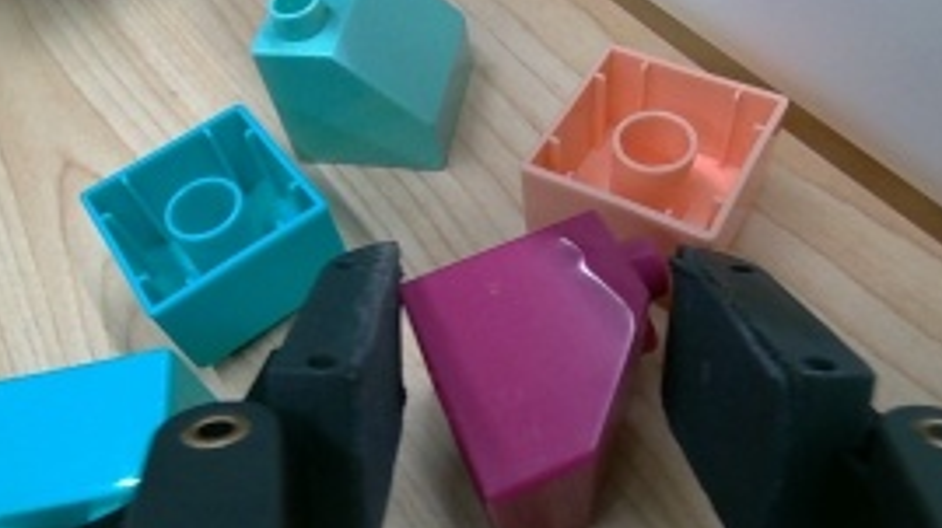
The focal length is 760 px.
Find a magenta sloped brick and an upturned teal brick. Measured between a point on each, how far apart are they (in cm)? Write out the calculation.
Magenta sloped brick: at (530, 372), depth ≈ 8.6 cm
Upturned teal brick: at (208, 239), depth ≈ 12.0 cm
Gap in the image plane ≈ 5.1 cm
Depth gap = 12.0 - 8.6 = 3.4 cm
Straight-line distance = sqrt(gap in the image plane^2 + depth gap^2) = sqrt(5.1^2 + 3.4^2) = 6.1 cm
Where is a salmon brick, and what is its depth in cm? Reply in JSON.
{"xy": [653, 155], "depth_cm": 12.5}
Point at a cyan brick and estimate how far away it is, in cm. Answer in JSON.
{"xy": [50, 442], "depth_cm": 9.3}
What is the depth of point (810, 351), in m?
0.07
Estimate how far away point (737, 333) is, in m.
0.07
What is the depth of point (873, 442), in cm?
6.4
